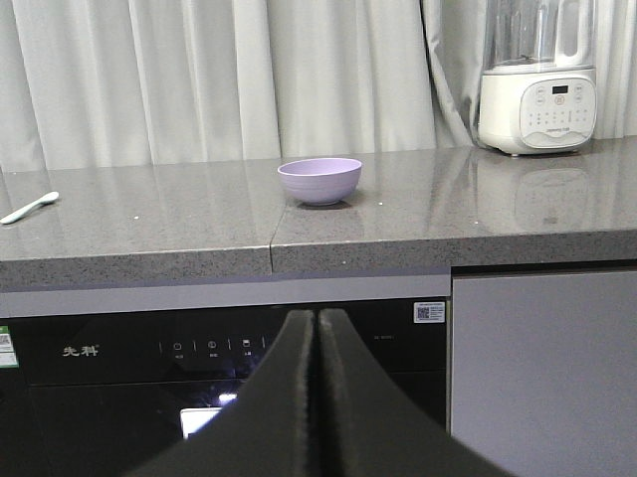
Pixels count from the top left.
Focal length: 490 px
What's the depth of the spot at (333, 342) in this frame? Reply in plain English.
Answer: I'd say 9.9 centimeters.
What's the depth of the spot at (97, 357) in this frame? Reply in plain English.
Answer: I'd say 69.7 centimeters.
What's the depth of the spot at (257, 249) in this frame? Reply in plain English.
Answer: I'd say 61.9 centimeters.
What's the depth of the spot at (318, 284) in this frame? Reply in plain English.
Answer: I'd say 64.5 centimeters.
